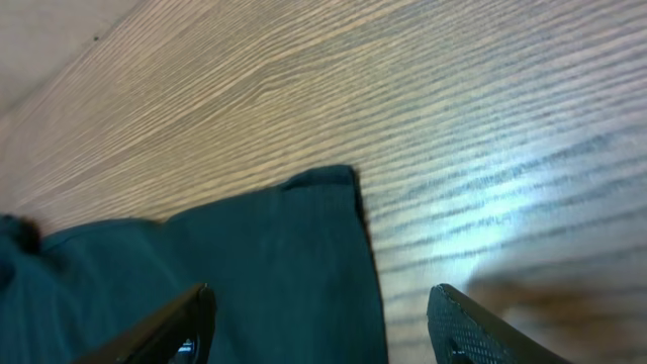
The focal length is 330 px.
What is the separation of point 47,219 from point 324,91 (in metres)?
0.335

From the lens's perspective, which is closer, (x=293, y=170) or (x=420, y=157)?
(x=420, y=157)

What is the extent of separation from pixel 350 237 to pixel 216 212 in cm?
9.5

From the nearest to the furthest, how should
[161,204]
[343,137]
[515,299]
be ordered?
[515,299], [343,137], [161,204]

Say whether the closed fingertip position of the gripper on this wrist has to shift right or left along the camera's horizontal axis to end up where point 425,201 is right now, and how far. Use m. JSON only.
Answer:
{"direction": "right", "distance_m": 0.046}

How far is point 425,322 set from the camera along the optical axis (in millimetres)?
135

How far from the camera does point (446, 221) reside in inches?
5.45

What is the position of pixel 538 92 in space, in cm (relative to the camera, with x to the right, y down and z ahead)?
(8.7, -3.5, 13.0)

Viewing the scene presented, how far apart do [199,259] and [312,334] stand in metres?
0.091

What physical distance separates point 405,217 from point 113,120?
29.0 cm

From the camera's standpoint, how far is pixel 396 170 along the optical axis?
0.154 meters

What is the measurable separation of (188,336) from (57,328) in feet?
0.968

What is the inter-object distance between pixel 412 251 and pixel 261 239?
8.5cm

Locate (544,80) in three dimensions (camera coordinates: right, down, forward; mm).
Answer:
(90, -40, 130)

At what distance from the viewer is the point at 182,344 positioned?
7.5 centimetres

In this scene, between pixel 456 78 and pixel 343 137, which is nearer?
pixel 456 78

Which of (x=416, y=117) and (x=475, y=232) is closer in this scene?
(x=475, y=232)

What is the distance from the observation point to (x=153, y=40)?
29.8 centimetres

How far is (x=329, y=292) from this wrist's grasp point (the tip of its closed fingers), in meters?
0.066

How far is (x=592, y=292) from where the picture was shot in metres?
0.110

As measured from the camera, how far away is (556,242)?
118mm

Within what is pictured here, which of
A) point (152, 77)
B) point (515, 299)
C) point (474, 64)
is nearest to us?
point (515, 299)

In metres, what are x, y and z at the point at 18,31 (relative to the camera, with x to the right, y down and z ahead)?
(-0.319, -0.157, 0.344)

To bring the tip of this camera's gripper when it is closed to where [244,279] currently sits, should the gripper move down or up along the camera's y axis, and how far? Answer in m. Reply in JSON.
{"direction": "down", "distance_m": 0.021}

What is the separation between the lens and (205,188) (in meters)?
0.220

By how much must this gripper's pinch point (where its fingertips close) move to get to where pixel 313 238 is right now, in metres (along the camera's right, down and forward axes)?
(-0.003, -0.006, 0.073)

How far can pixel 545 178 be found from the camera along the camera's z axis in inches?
4.86
